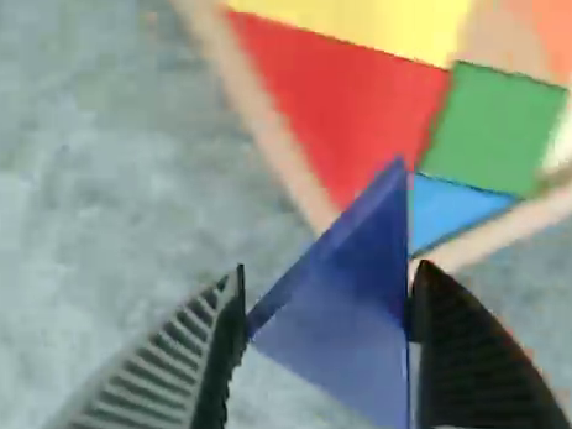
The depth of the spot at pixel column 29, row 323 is 21.0 centimetres.
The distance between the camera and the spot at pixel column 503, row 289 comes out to 19.3 centimetres.
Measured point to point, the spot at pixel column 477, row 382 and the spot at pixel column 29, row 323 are 17.3 centimetres apart.
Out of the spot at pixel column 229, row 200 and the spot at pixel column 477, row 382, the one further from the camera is the spot at pixel column 229, row 200.
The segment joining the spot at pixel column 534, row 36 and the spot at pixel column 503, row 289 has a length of 8.5 centimetres.
